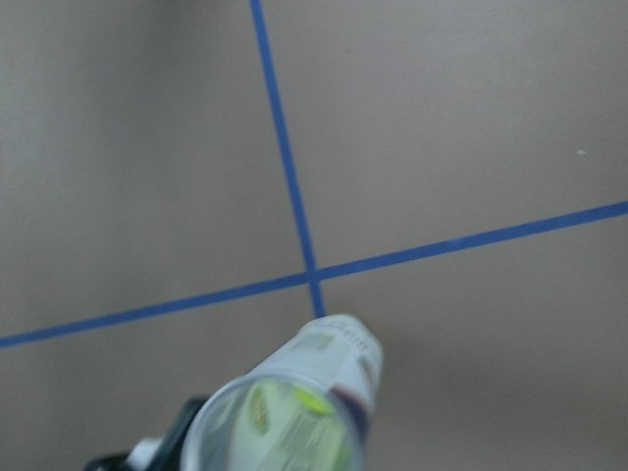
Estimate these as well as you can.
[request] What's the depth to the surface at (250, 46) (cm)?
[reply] around 42.2cm
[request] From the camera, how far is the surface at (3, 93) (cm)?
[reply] around 46.9cm
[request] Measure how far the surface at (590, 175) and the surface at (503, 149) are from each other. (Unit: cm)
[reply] around 7.0cm
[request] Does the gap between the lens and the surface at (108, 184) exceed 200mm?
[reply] yes
